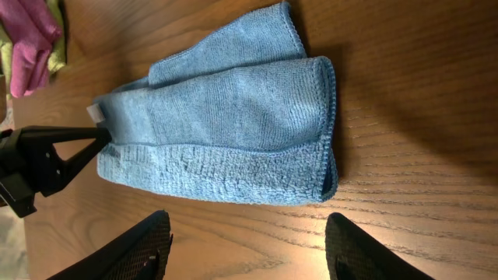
(1) The blue cloth at (222, 135), the small white tag at (94, 110): which is nearer to the fingertips?
Solution: It's the blue cloth.
